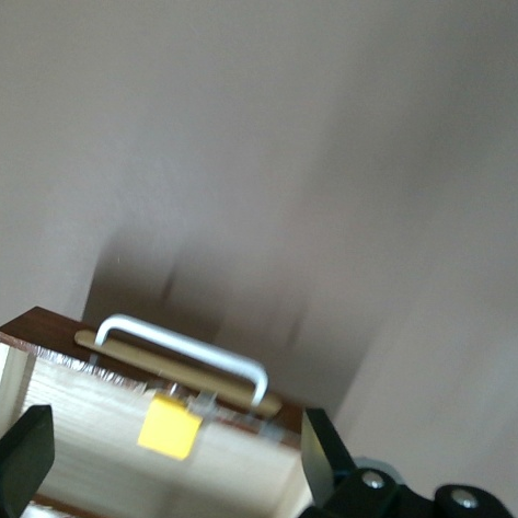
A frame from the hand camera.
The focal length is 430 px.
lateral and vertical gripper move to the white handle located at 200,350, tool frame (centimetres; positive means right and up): [0.5, -4.9]
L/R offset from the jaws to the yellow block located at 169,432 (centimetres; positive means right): -2.5
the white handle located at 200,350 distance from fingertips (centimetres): 23.7
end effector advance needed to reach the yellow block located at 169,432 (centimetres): 22.2
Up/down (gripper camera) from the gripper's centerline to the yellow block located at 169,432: down
